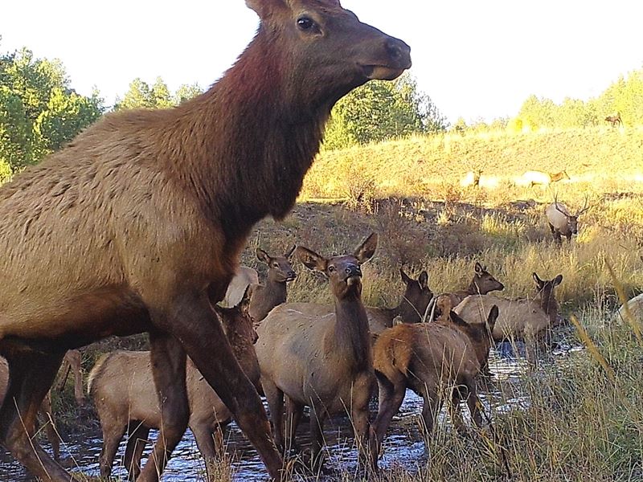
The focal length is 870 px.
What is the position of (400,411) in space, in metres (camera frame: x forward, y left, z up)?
(9.12, -0.83, -1.78)

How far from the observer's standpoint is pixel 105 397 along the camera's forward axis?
7.67m

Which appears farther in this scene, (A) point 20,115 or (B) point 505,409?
(A) point 20,115

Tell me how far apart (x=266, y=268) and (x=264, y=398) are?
247 inches

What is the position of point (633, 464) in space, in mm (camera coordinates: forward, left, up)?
(4574, -1636, -1173)

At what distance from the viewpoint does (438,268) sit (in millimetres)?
15633

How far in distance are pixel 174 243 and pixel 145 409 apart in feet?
12.8

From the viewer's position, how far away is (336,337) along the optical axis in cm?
741

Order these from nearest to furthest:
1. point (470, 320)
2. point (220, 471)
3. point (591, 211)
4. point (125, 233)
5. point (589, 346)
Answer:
point (589, 346) → point (125, 233) → point (220, 471) → point (470, 320) → point (591, 211)

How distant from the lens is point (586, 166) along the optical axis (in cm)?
4300

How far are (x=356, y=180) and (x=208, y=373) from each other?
20.6m

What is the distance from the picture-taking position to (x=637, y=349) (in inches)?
259

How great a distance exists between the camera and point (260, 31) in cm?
420

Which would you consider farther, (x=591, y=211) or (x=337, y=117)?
(x=337, y=117)

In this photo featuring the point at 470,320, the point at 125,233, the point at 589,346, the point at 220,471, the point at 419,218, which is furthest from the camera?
the point at 419,218

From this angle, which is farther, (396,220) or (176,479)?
(396,220)

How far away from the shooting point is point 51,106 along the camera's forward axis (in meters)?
34.3

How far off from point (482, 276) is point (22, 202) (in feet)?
33.3

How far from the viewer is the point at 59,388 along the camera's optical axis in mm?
9320

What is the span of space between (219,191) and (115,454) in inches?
167

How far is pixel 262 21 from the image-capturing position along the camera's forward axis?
13.7 feet

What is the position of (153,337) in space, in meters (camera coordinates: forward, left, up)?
(4.45, 0.86, -0.49)

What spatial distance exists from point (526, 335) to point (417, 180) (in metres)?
25.0
